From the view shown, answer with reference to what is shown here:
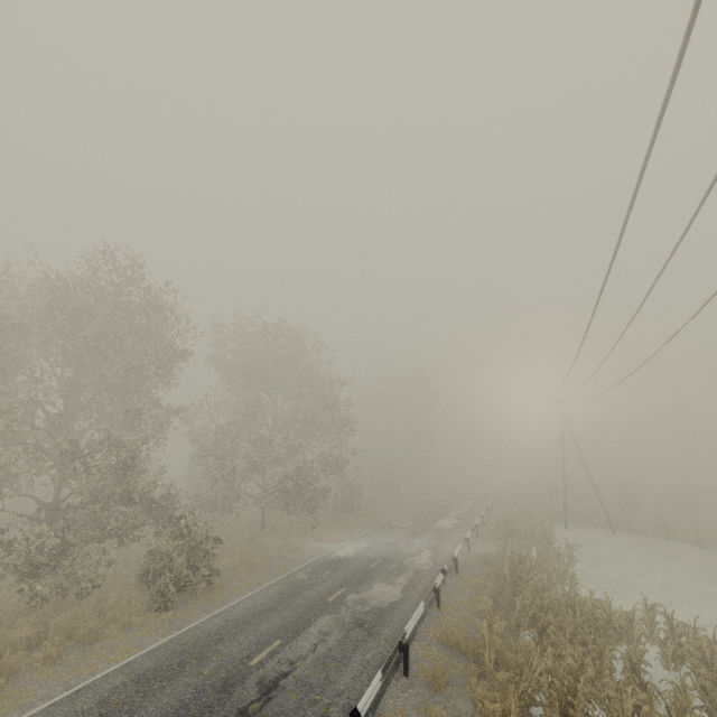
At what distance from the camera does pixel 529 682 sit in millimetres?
10242

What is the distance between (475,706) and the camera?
9586 millimetres

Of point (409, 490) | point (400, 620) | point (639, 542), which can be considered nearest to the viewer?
point (400, 620)

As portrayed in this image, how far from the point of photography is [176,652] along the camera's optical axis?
442 inches

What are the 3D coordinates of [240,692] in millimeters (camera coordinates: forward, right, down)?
(9398, -3099, 8767)

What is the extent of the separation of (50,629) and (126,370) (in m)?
9.51

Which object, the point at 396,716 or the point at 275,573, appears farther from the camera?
the point at 275,573

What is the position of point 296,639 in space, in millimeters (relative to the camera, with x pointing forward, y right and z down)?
(12102, -2099, 9473)

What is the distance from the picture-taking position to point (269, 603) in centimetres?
1490

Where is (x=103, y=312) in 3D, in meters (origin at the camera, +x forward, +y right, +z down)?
(15.66, -11.14, -2.03)

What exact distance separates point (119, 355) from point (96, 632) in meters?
11.1

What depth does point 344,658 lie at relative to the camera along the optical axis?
36.7 ft

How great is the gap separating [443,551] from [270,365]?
17.9 meters

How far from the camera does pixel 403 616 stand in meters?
14.2

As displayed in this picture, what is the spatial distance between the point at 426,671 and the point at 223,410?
80.9 ft

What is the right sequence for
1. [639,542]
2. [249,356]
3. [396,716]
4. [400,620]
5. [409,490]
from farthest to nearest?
1. [409,490]
2. [639,542]
3. [249,356]
4. [400,620]
5. [396,716]

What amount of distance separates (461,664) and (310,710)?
16.5ft

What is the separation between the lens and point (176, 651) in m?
11.3

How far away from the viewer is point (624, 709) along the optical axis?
8.91 metres

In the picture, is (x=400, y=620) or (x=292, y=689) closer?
(x=292, y=689)

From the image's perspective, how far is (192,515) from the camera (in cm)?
1633

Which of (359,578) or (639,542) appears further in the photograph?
(639,542)
